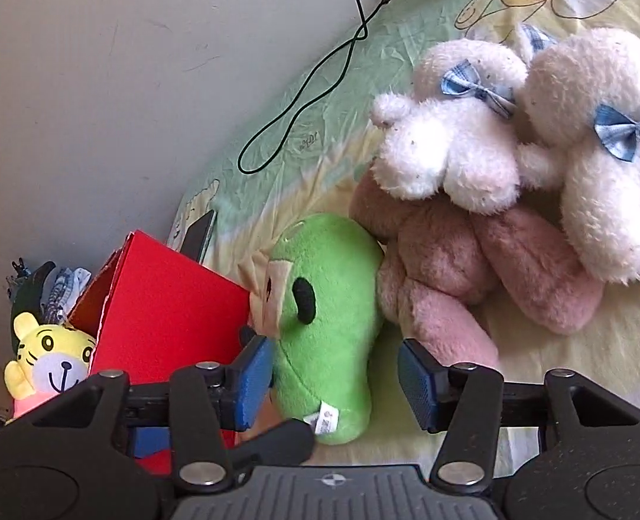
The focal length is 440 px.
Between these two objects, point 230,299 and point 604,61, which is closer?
point 604,61

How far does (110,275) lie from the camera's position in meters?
0.406

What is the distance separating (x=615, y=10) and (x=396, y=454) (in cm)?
32.2

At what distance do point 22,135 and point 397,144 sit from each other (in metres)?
0.845

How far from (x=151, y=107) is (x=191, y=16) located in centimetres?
18.5

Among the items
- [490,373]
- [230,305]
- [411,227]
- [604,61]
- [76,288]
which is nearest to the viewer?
[490,373]

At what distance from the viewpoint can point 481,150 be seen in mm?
178

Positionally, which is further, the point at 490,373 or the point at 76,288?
the point at 76,288

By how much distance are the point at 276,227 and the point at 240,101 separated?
12.90 inches

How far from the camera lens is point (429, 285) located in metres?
0.211

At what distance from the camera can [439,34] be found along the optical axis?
1.259ft

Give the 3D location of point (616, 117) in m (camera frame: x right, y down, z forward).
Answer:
(0.118, -0.056, 0.140)

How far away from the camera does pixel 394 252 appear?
24.3 centimetres

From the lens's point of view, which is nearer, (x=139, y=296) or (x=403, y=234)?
(x=403, y=234)

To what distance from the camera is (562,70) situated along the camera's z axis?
14.9cm

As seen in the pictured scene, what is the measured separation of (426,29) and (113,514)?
0.478 m

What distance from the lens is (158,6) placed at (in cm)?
53.8

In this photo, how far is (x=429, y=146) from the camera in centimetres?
18.7

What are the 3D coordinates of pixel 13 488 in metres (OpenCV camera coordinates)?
(-0.043, 0.032, 0.044)

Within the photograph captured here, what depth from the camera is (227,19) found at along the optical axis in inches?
22.15

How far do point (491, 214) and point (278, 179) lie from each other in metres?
0.348

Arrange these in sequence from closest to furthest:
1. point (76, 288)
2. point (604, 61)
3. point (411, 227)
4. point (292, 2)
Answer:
point (604, 61) → point (411, 227) → point (292, 2) → point (76, 288)

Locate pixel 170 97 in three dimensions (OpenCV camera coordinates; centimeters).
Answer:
(-25.0, -26.5, 66.5)
